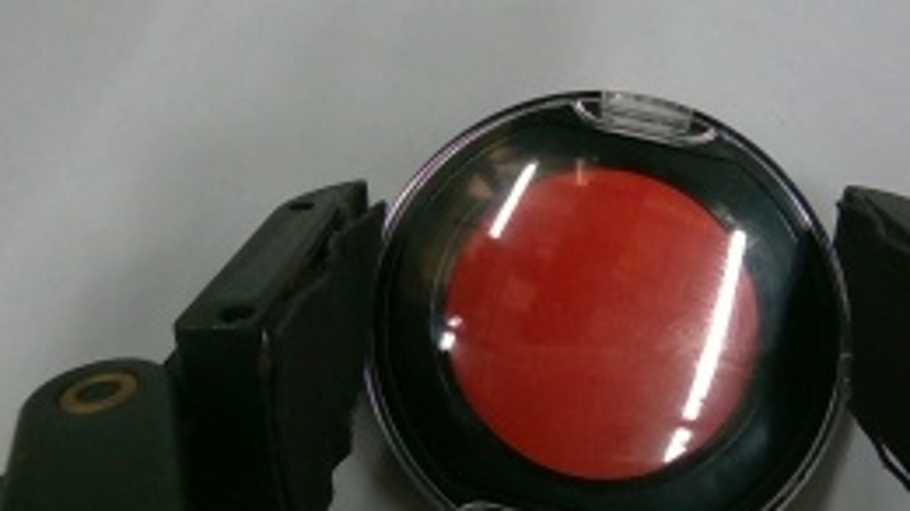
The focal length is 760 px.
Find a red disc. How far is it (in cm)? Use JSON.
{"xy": [600, 302], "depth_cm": 9.7}
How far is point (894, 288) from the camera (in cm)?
8.0
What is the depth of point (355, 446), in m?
0.100
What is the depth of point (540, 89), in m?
0.116
